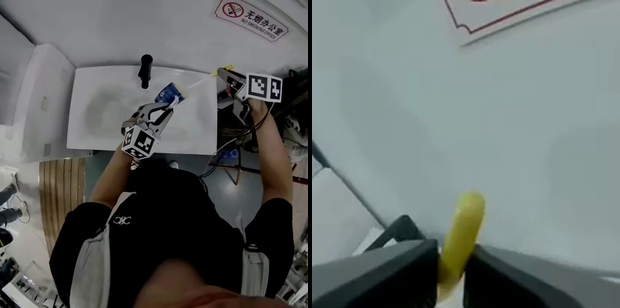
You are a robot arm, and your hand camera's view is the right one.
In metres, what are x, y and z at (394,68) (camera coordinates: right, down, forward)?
(-0.095, -0.112, 0.271)

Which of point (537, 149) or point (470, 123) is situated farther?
point (470, 123)

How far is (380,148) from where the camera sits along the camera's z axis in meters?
0.420

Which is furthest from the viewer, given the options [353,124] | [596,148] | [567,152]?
[353,124]

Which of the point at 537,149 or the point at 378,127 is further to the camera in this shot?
the point at 378,127

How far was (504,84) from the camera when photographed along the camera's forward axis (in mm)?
209

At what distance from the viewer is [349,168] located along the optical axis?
58.5 centimetres

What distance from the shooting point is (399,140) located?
36.8 cm

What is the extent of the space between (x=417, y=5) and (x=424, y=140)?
190 millimetres

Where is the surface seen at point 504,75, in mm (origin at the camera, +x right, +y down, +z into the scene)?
(37, -74, 204)

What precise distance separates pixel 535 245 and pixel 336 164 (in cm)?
59.9

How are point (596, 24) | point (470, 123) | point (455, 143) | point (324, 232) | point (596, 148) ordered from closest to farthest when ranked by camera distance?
point (596, 24) → point (596, 148) → point (470, 123) → point (455, 143) → point (324, 232)

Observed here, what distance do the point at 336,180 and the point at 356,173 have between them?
135mm

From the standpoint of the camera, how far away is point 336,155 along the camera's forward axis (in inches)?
23.13

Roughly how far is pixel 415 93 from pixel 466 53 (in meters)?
0.099

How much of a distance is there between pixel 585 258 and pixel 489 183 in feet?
0.619

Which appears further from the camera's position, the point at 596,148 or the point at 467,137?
the point at 467,137

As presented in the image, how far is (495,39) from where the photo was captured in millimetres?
185

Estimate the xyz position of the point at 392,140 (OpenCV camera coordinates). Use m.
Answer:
(-0.130, -0.023, 0.380)

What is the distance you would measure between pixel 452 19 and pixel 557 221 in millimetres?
278

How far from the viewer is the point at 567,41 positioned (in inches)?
6.13

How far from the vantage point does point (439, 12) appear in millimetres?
193

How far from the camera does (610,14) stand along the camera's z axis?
127 millimetres
